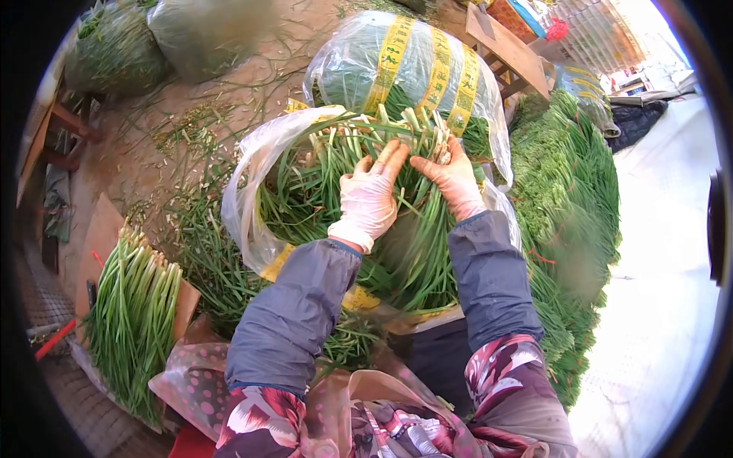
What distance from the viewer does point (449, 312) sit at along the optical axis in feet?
1.46

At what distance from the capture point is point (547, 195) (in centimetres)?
53.7

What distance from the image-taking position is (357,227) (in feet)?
0.97

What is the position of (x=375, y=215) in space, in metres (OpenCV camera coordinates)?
(0.008, -0.016, 0.300)

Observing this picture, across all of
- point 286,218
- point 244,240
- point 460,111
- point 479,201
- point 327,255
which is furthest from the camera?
point 460,111

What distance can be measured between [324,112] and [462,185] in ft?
0.88

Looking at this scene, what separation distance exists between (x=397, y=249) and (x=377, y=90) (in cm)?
38.9

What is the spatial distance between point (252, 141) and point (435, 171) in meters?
0.30

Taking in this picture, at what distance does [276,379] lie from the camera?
18.2cm

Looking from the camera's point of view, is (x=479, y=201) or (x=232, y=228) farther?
(x=232, y=228)

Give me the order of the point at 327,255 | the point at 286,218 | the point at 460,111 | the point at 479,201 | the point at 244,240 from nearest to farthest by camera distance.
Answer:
the point at 327,255
the point at 479,201
the point at 244,240
the point at 286,218
the point at 460,111

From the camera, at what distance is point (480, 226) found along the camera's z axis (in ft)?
0.91

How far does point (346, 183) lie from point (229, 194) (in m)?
0.22

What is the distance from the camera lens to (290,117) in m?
0.36

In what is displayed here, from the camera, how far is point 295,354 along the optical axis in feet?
0.70

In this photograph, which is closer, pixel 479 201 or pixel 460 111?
pixel 479 201

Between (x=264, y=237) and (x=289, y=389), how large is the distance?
0.28m

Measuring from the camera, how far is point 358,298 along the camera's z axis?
0.42 meters

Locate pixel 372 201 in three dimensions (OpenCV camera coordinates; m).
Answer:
(0.004, -0.035, 0.305)

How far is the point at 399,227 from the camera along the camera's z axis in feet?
1.19

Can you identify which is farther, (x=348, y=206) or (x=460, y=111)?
(x=460, y=111)

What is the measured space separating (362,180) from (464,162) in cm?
14.8

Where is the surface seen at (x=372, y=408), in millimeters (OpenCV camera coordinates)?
(5, 235, 239)
